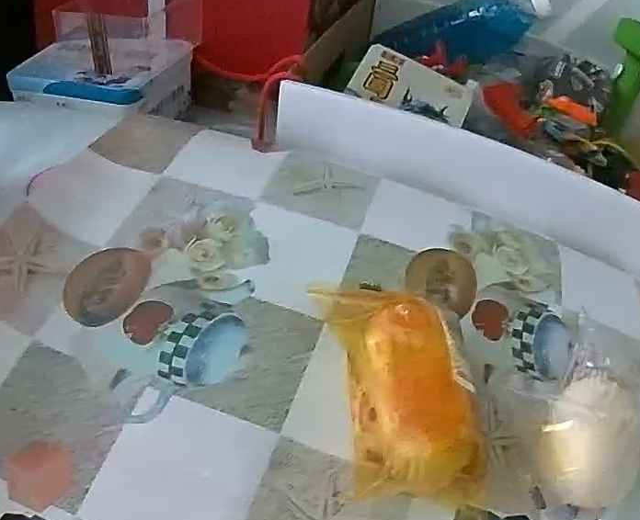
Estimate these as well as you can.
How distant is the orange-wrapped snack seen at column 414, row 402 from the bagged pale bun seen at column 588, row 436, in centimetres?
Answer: Around 7.8 centimeters, point to point.
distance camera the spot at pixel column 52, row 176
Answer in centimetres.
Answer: I'd estimate 30.3 centimeters.
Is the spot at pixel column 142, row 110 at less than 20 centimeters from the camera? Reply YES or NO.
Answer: NO.
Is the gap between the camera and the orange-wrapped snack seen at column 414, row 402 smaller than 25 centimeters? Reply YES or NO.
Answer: YES.
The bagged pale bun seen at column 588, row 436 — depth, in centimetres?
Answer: Estimated at 20.4 centimeters.
